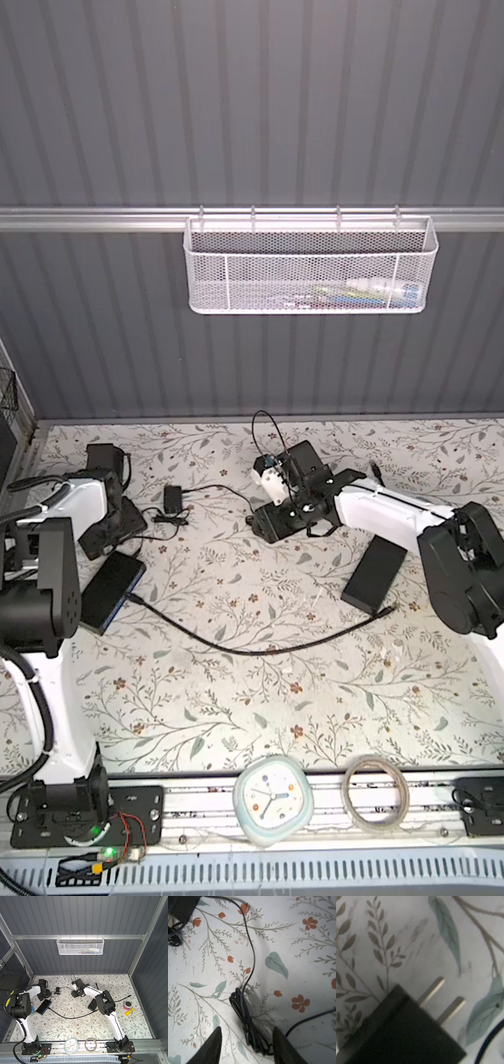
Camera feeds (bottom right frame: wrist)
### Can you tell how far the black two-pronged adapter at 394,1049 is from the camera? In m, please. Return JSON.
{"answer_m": 0.074}

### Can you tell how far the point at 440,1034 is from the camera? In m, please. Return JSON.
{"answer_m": 0.079}

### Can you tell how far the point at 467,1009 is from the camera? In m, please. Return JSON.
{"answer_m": 0.112}

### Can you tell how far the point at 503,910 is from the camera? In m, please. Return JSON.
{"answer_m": 0.107}

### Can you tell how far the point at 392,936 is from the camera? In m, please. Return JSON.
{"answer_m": 0.090}

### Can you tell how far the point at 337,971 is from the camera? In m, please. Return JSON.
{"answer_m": 0.084}

